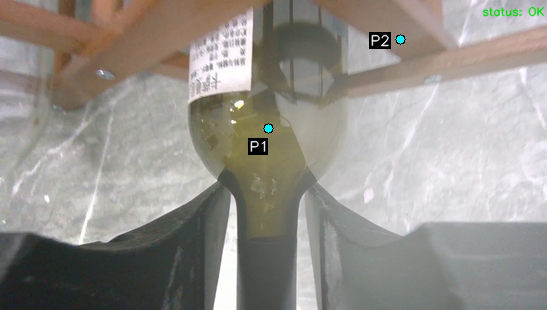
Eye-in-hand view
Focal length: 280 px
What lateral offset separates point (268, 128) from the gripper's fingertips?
right by 2 mm
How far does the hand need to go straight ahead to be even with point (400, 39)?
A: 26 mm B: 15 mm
A
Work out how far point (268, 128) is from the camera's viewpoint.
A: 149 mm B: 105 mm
B
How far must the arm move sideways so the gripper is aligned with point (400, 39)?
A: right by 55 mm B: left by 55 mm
A
